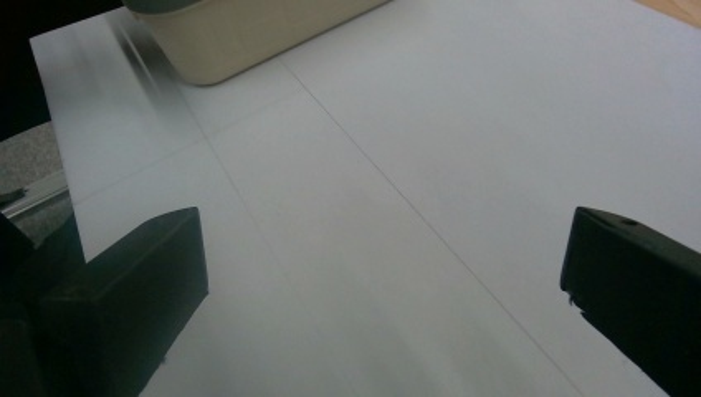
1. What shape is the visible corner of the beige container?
Its corner is smoothly rounded.
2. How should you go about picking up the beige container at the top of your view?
Move closer until more of it is in view, then grip it gently by its rim or side and keep it level in case there is something inside.
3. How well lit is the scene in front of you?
Rather dim, with soft shadows
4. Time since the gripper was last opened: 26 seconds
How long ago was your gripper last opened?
It was last opened 26 seconds ago.
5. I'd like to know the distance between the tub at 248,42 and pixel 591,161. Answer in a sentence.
My estimate is 27.8 cm.
